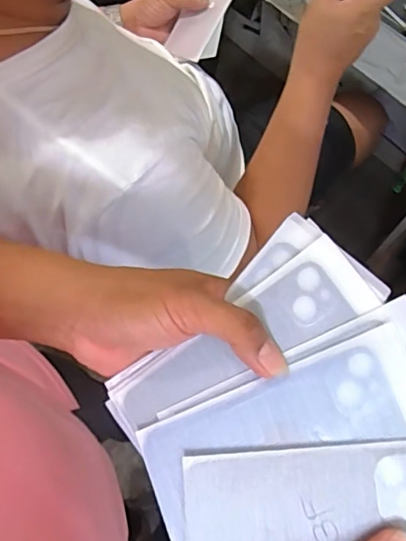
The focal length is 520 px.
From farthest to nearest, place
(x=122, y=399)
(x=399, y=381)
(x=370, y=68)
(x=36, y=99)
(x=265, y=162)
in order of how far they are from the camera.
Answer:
(x=370, y=68) → (x=265, y=162) → (x=36, y=99) → (x=122, y=399) → (x=399, y=381)

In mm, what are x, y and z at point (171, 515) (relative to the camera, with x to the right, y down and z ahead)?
(-16, 133, 310)

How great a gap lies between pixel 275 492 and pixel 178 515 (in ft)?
0.182

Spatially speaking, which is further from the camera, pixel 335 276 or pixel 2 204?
pixel 2 204

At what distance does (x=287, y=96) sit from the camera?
1.946 feet

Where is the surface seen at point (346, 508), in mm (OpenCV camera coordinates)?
(79, 128, 294)

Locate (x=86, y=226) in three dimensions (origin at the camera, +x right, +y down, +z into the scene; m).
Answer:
(-0.102, -0.041, 0.476)

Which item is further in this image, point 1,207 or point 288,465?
point 1,207

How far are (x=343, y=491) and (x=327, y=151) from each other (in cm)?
76.1

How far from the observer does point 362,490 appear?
0.961 feet

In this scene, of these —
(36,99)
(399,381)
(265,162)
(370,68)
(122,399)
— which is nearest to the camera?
(399,381)

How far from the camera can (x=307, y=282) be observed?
1.033 ft

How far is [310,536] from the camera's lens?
294mm

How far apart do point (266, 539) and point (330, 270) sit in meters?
0.150

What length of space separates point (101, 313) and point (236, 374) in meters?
0.086

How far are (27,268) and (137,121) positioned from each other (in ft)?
0.651

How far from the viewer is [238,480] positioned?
0.303m

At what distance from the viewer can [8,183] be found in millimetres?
457

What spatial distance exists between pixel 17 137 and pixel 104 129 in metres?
0.069

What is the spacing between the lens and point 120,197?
0.461 m

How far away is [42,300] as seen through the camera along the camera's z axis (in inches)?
12.62

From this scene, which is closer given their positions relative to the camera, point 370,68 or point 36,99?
point 36,99

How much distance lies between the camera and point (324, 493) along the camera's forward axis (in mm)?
295
